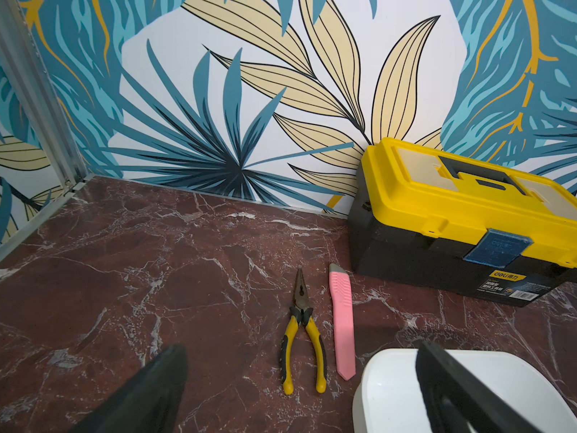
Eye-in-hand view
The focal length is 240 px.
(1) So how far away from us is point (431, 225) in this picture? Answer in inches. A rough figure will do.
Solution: Around 12 in.
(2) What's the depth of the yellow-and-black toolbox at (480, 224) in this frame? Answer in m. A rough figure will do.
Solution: Roughly 0.31 m.
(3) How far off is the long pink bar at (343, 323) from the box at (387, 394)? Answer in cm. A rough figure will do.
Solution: Straight line: 9 cm.
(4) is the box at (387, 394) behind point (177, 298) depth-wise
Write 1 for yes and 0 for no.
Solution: 0
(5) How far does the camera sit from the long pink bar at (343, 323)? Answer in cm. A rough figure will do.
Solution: Maybe 34 cm.
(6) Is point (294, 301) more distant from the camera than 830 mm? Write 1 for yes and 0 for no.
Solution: 0
